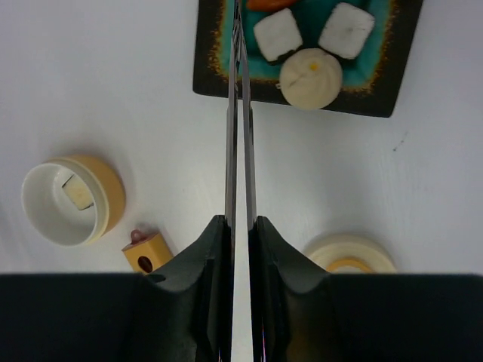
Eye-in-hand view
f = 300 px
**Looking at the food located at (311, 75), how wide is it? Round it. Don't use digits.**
Two inches.

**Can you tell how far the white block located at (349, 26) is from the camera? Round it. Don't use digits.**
Ten inches.

